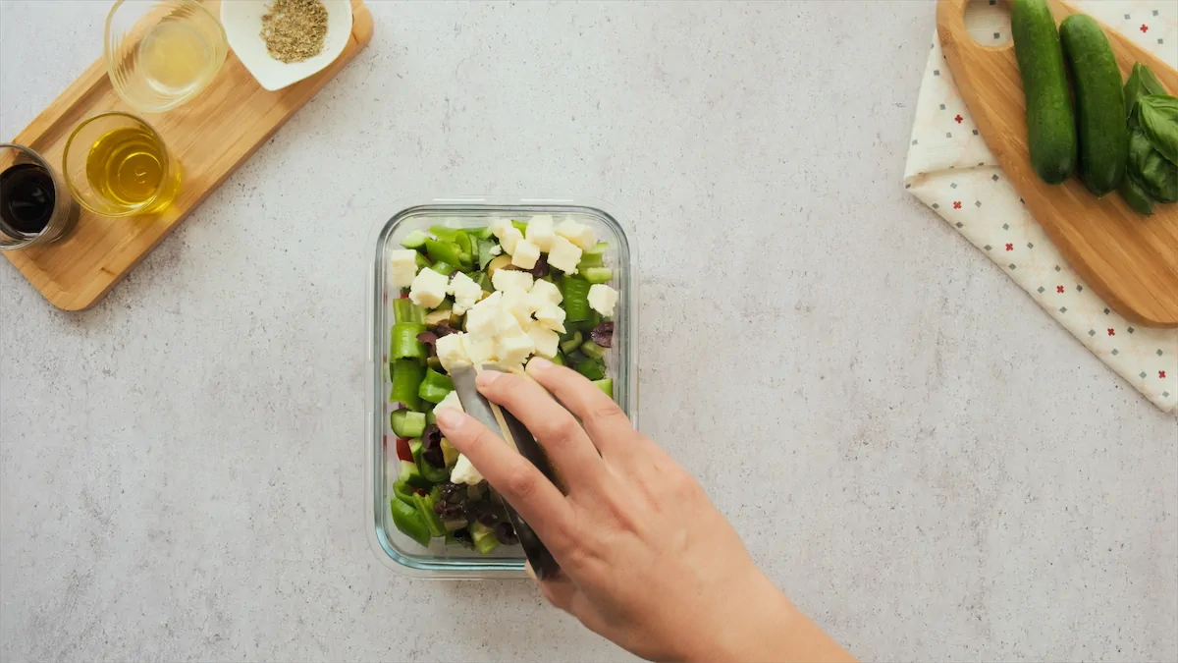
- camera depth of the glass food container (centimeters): 62
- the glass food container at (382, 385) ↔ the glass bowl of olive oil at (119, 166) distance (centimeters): 21
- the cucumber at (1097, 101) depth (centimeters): 64
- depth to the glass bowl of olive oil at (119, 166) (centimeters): 67
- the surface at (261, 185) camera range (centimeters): 68
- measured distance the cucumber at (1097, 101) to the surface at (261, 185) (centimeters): 48
